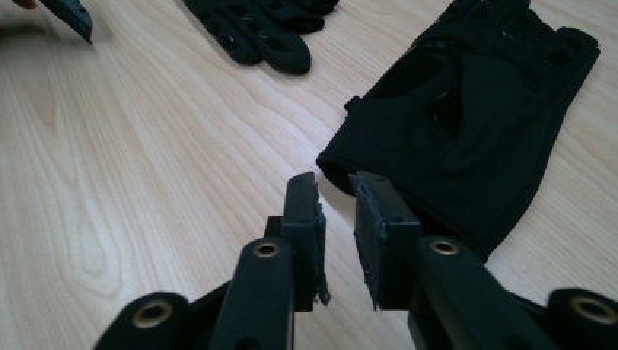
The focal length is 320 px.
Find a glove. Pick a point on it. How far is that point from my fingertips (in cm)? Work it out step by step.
Where the fingertips would meet: pixel (333, 193), depth: about 11.2 cm
Glove: pixel (449, 129), depth: about 16.1 cm
Ahead = object depth - fingertip depth = 16.1 - 11.2 = 4.9 cm
Right of the fingertips: about 6.3 cm
Down from the fingertips: about -3.0 cm
Total distance = sqrt(ahead^2 + right^2 + down^2) = sqrt(4.9^2 + 6.3^2 + (-3.0)^2) = 8.5 cm
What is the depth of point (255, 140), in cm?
17.7
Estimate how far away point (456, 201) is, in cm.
13.3
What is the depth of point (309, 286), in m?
0.077
